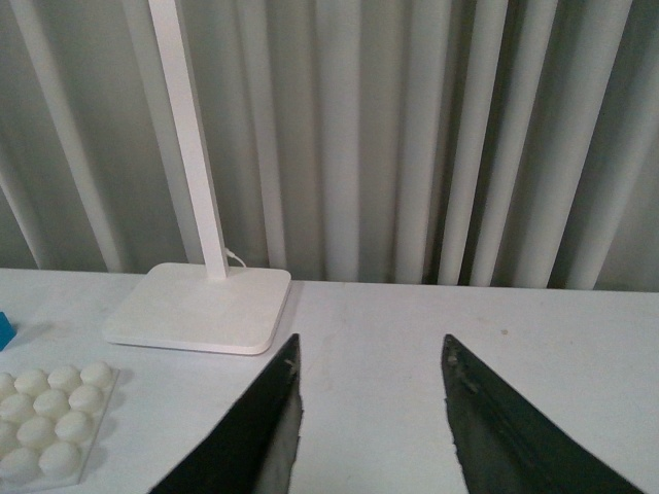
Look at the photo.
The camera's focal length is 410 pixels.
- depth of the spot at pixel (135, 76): 54 cm
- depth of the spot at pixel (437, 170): 55 cm
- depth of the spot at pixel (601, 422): 38 cm
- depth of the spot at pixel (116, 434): 38 cm
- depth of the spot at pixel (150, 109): 54 cm
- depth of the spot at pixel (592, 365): 44 cm
